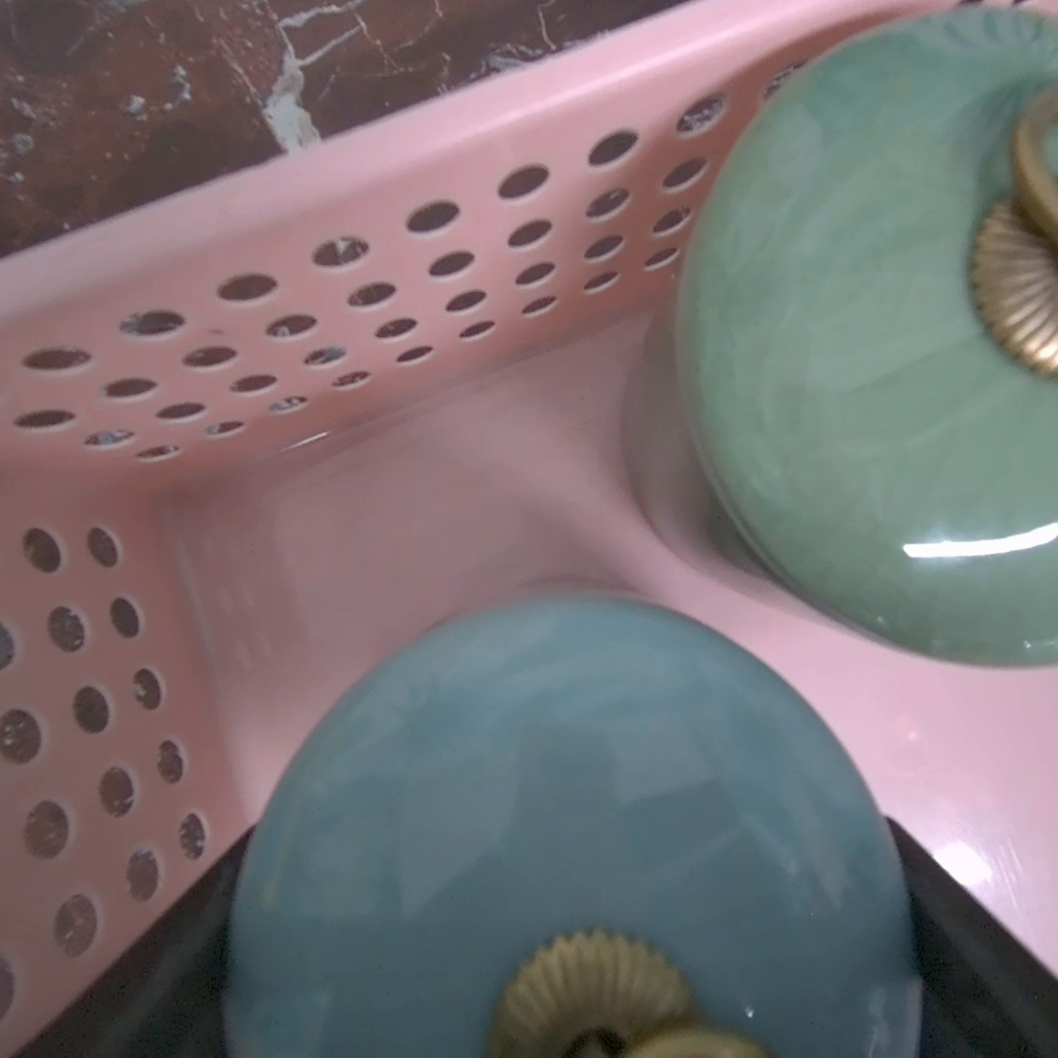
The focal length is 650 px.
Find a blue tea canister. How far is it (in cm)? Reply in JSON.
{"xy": [567, 804], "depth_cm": 6.8}
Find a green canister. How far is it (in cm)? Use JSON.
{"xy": [976, 382], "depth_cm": 7.2}
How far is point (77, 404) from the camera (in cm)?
10.9
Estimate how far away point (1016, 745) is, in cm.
15.9
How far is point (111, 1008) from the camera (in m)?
0.056
